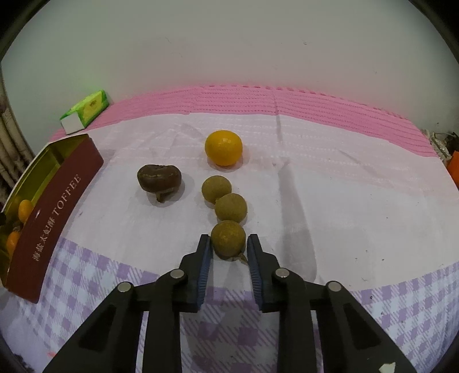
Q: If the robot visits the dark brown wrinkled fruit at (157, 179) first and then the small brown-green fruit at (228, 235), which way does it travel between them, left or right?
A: right
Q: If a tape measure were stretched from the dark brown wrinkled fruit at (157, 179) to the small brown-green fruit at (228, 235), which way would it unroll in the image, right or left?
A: right
